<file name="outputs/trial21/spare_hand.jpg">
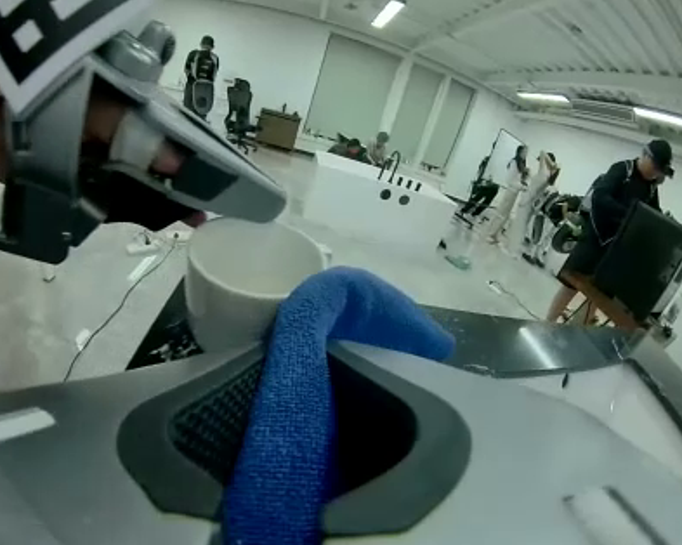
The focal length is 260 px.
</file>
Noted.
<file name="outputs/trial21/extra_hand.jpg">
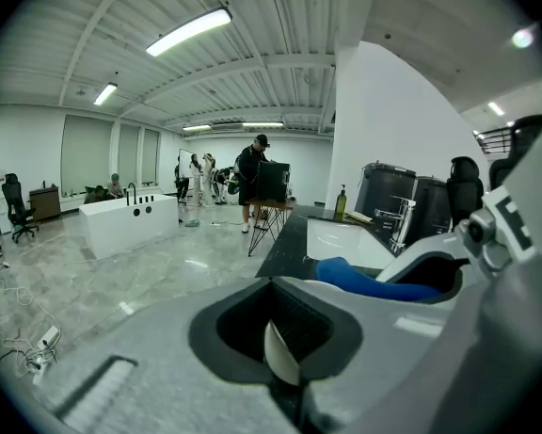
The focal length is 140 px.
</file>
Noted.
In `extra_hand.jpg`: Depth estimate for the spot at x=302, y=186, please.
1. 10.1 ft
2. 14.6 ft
2. 14.6 ft
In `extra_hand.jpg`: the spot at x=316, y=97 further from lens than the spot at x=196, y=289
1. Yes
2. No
1. Yes
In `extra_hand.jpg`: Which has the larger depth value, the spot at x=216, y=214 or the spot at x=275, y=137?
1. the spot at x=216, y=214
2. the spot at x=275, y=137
2. the spot at x=275, y=137
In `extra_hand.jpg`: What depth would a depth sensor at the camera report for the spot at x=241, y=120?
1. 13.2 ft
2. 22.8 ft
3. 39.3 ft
1. 13.2 ft
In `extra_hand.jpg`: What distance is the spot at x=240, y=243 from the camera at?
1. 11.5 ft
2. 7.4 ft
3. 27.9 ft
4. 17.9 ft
2. 7.4 ft
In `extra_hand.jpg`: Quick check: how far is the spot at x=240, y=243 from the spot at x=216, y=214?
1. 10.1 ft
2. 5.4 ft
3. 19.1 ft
2. 5.4 ft
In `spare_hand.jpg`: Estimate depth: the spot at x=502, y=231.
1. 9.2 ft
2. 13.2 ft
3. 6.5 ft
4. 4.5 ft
2. 13.2 ft
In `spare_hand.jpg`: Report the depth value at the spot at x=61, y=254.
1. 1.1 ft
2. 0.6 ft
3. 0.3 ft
3. 0.3 ft
